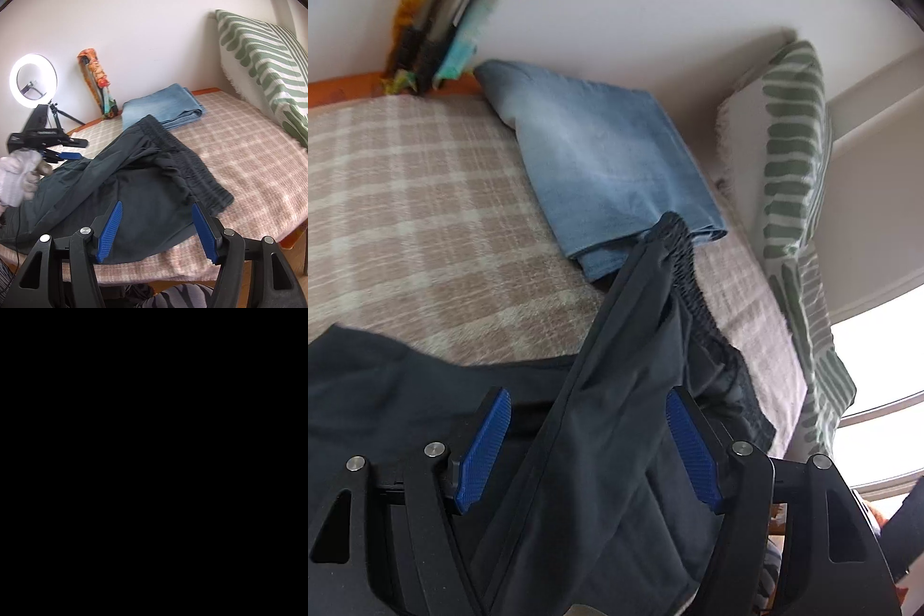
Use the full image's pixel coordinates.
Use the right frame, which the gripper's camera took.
40 inches — is the spot at <805, 351> closer than that to the camera? True or false?
Answer: true
For this image, determine the depth of the spot at <451, 477>.
Answer: The depth is 2.2 inches.
Depth of the spot at <448, 473> from the viewer?
Answer: I'd say 2.2 inches.
Determine the distance from the spot at <593, 173> to the spot at <448, 473>.
Answer: Close to 9.0 inches.
For the spot at <729, 288> and the spot at <614, 91>, whose distance to the camera is larger?
Answer: I think the spot at <729, 288>.
For this image, determine the depth of the spot at <593, 173>.
Answer: The camera is 8.8 inches from the spot at <593, 173>.
